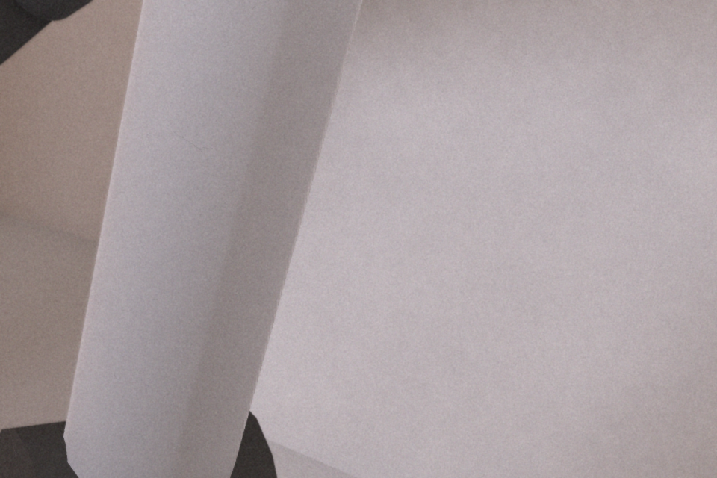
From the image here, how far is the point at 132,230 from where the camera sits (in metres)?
0.479

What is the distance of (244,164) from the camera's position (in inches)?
17.92

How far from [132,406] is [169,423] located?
0.039 feet

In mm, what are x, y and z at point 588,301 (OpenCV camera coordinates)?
(100, 27, 758)

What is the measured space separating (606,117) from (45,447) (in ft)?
0.976

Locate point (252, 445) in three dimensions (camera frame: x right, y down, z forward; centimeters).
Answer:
(-3.5, 6.8, 57.3)

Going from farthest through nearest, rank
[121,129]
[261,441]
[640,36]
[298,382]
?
[298,382], [640,36], [261,441], [121,129]

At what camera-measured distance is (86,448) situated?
0.536m

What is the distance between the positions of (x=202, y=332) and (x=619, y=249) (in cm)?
29.5

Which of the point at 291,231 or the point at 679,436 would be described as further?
the point at 679,436

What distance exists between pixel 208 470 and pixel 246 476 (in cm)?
3.2

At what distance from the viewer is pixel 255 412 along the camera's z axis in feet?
2.968

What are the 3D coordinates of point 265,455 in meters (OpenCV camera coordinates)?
(-0.031, 0.071, 0.571)

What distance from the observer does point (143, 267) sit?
48.3 centimetres

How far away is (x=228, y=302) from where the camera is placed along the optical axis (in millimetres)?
488

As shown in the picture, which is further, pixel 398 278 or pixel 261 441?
pixel 398 278

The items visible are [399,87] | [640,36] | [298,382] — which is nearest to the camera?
[640,36]

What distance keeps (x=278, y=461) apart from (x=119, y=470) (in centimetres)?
35.3

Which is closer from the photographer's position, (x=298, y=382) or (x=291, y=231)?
(x=291, y=231)

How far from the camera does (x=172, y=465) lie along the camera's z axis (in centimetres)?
52.7

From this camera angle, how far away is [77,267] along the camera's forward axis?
383.2cm

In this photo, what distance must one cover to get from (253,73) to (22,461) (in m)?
0.182

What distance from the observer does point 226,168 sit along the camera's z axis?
456mm
